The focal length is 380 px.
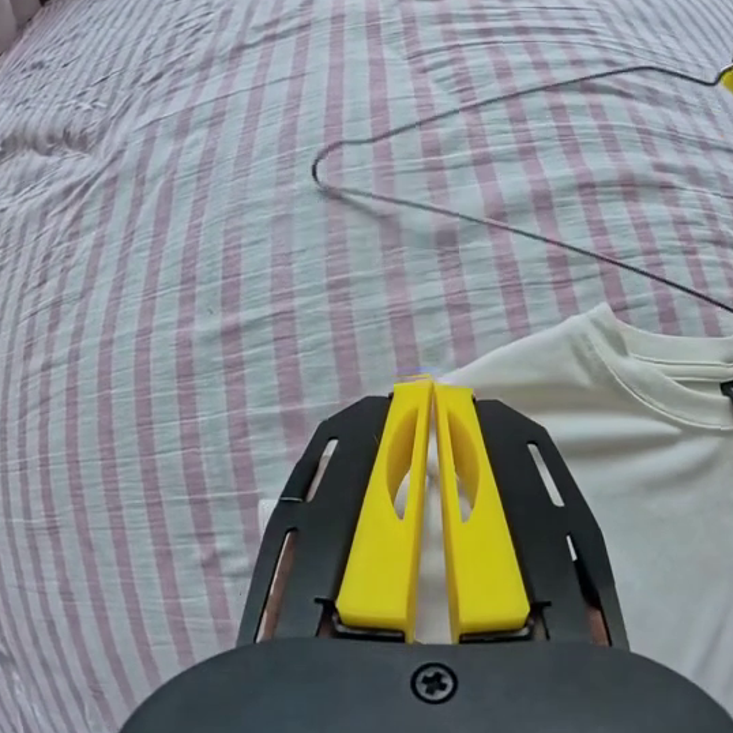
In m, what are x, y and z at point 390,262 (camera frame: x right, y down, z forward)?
(0.016, -0.075, 0.269)

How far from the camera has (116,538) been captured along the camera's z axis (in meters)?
0.254

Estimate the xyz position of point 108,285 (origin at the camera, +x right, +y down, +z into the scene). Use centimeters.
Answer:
(-23.5, -7.4, 30.3)

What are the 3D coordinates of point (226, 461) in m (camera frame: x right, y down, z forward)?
(-0.099, 0.064, 0.255)

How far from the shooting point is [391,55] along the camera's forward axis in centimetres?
32.0

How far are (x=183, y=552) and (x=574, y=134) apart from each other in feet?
1.522

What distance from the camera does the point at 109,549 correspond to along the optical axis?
0.252 meters

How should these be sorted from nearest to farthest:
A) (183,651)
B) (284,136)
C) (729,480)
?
(729,480) → (183,651) → (284,136)

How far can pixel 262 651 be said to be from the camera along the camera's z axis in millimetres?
50

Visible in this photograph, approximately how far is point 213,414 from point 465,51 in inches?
16.22

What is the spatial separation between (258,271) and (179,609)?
0.261 m

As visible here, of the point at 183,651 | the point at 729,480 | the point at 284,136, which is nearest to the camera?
the point at 729,480

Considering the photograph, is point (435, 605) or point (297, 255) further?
point (297, 255)

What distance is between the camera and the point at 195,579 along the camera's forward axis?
0.241 m

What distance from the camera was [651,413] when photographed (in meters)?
0.213

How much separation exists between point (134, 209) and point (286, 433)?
0.269m

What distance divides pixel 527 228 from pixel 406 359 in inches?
5.39

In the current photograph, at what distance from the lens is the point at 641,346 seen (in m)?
0.226

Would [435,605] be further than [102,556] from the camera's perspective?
No

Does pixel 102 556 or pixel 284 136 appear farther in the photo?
pixel 284 136

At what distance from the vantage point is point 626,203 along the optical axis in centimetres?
25.2

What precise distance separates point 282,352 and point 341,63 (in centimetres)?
30.5

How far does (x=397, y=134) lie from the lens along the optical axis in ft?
0.960
